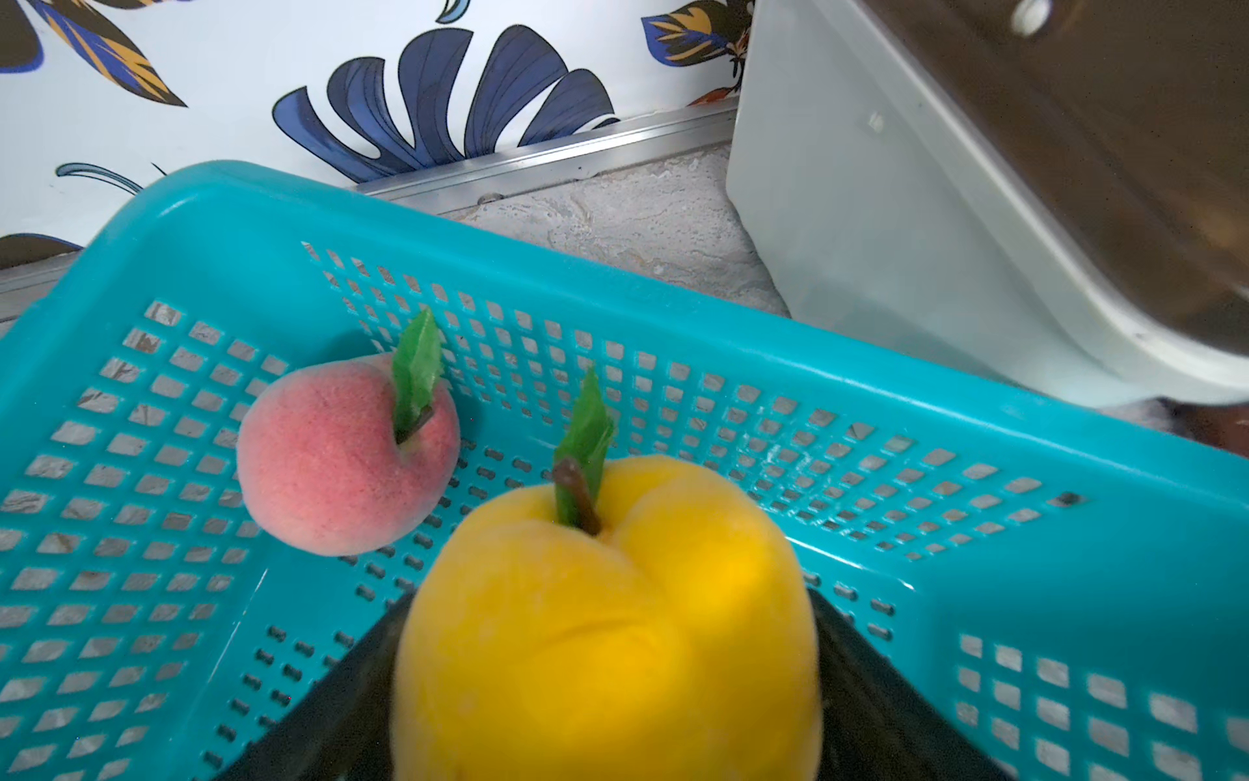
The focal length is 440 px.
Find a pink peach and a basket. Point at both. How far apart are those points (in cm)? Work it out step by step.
Pink peach: pixel (346, 466), depth ≈ 14.5 cm
Basket: pixel (271, 203), depth ≈ 14.5 cm
Difference in the image plane ≈ 8.5 cm
Depth difference = 14.5 − 14.5 = 0.0 cm
Straight-line distance = √(difference in the image plane² + depth difference²) = √(8.5² + 0.0²) = 8.5 cm
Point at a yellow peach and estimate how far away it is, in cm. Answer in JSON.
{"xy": [609, 610], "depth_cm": 6.2}
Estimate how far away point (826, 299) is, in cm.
18.4
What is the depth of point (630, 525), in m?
0.075
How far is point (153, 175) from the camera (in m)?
0.267
